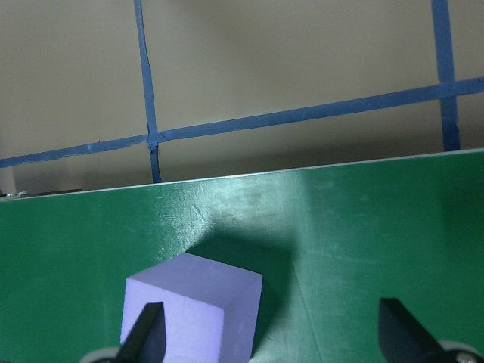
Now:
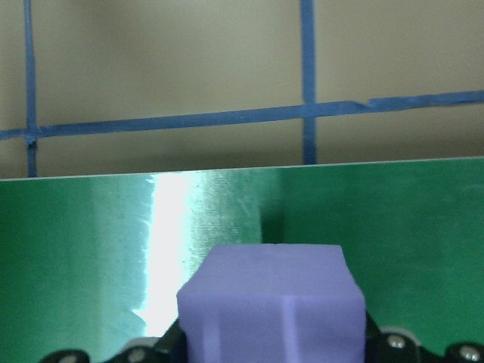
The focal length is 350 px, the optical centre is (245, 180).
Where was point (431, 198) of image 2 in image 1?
out of view
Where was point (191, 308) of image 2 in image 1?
moved
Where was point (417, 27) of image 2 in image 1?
out of view
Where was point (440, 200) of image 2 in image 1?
out of view
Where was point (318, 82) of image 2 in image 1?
out of view
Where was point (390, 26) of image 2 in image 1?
out of view
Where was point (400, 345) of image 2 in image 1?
on the gripper
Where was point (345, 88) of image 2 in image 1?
out of view
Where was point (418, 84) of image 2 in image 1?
out of view
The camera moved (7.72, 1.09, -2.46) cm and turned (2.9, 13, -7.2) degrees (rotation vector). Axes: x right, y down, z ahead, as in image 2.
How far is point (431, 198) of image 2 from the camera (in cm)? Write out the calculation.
Same point in image 1: out of view, so can't triangulate
Depth by eye ≈ 20.4 cm
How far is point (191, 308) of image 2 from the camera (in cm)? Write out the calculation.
Same point in image 1: it moved, so can't triangulate
Depth by eye ≈ 12.1 cm
